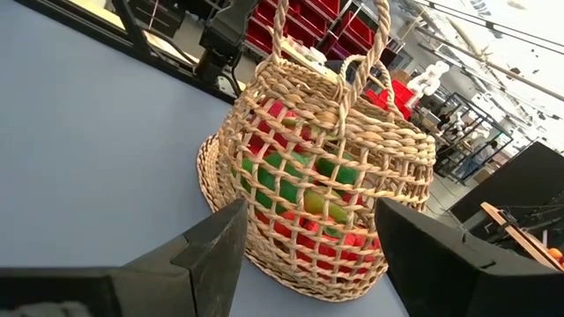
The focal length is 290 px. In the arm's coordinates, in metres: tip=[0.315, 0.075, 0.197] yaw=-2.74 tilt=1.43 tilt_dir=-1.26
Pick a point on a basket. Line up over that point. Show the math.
Basket: pixel (363, 161)
Where the gripper would land: below the picture
Error right in the picture ≈ 0.093 m
Error up in the picture ≈ 0.153 m
Picture right, in the arm's axes = (cos(yaw), sin(yaw)) = (cos(-2.74), sin(-2.74)) = (-0.920, -0.391)
Picture up, in the arm's axes = (-sin(yaw), cos(yaw)) = (0.391, -0.920)
Move = error right × picture right + error up × picture up = 0.093 × (-0.920, -0.391) + 0.153 × (0.391, -0.920) = (-0.026, -0.177) m
Target = tip + move = (0.315, 0.075) + (-0.026, -0.177) = (0.289, -0.102) m
Length of the move = √((-0.026)² + (-0.177)²) = 0.179 m
Already lined up (within 0.02 m)? 0.179 ≥ 0.02, so no
